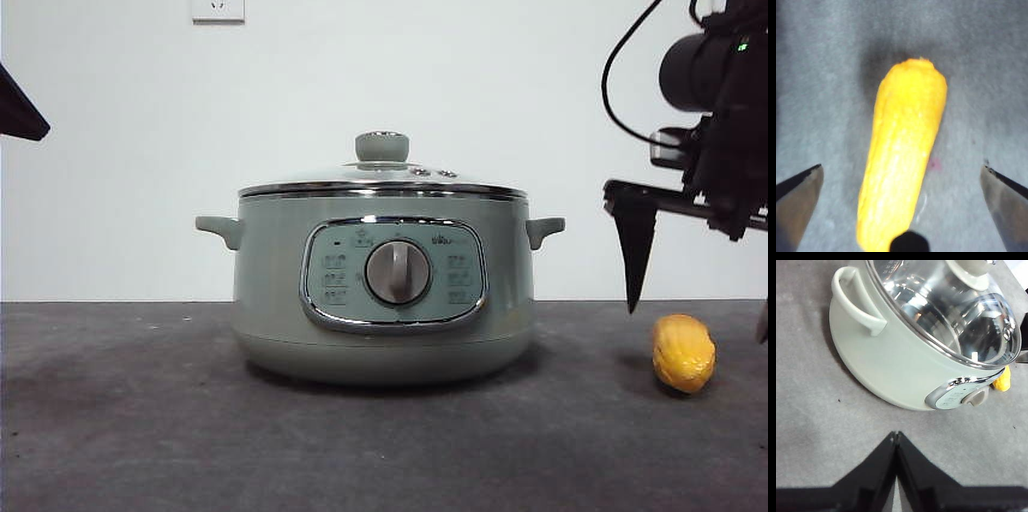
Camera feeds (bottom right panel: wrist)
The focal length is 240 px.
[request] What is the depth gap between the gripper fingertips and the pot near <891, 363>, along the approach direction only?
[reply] 15 cm.
